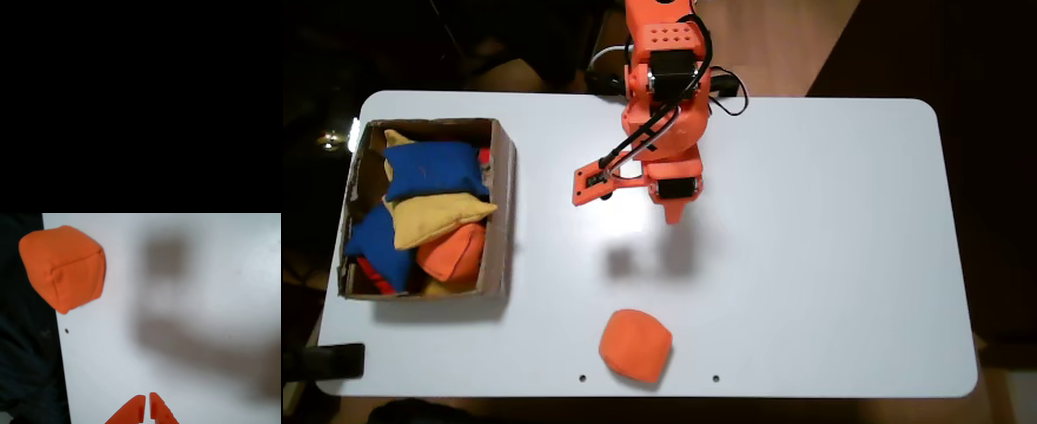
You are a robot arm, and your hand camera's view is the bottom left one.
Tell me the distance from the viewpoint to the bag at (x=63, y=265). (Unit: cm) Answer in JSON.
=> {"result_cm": 13.0}
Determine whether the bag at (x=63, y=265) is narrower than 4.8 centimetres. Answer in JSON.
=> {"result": false}
